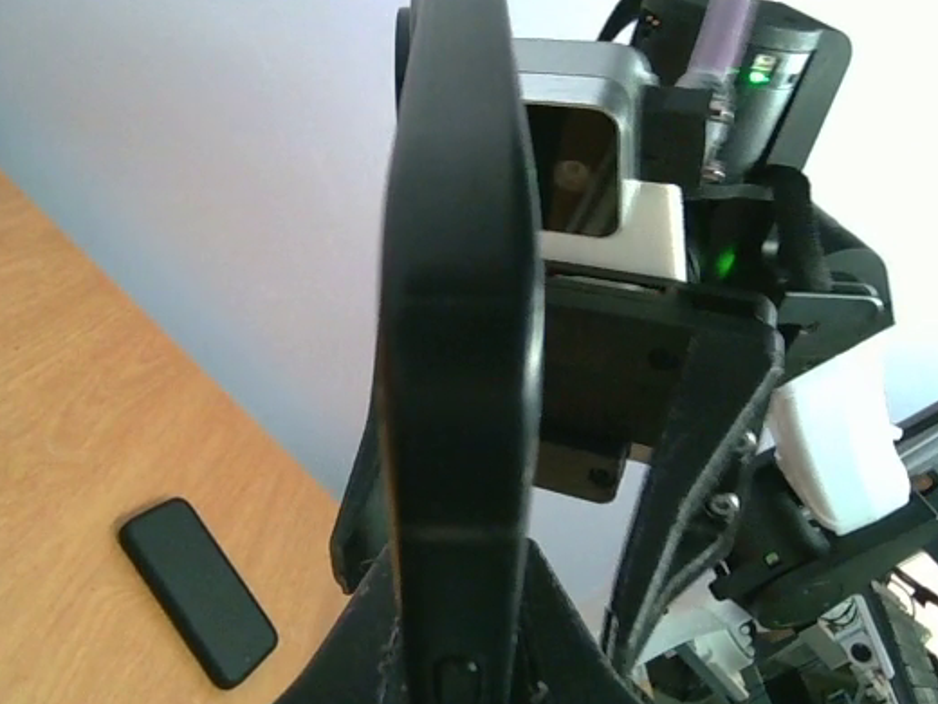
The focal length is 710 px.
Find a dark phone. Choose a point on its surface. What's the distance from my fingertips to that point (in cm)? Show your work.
Where the fingertips would meet: pixel (459, 579), depth ≈ 9.5 cm
Dark phone: pixel (201, 591), depth ≈ 54.8 cm
Ahead = object depth - fingertip depth = 54.8 - 9.5 = 45.3 cm
Right of the fingertips ≈ -19.8 cm
Down from the fingertips ≈ 17.1 cm
Total distance = sqrt(ahead^2 + right^2 + down^2) = sqrt(45.3^2 + (-19.8)^2 + 17.1^2) = 52.3 cm
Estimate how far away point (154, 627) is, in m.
0.508
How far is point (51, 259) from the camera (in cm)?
66.3
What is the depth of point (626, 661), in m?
0.138
